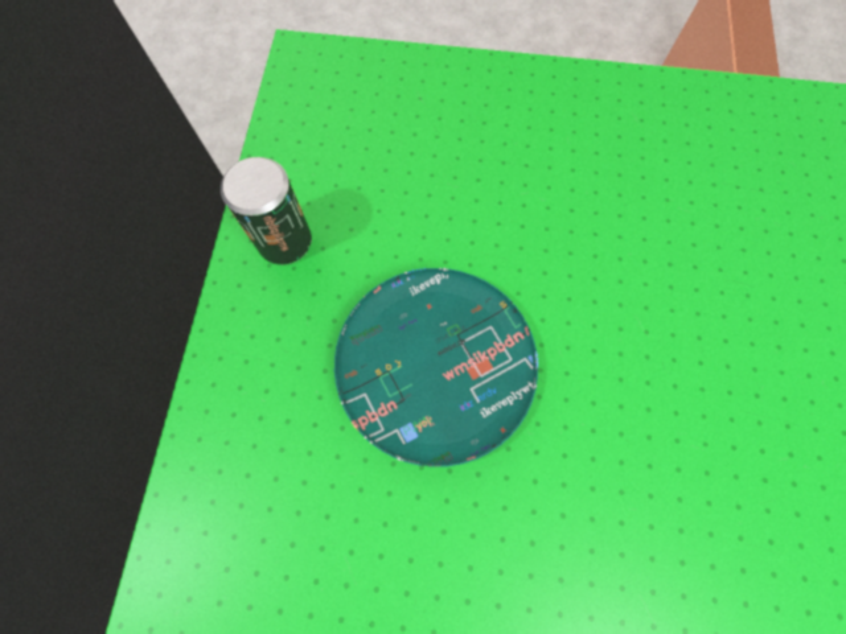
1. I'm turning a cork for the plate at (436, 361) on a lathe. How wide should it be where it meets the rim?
21.4 cm
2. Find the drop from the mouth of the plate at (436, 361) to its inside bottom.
1.5 cm
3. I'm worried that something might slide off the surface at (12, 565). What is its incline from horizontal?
90 deg
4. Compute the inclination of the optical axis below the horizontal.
71 deg
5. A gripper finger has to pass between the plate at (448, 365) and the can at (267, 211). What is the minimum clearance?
9.3 cm
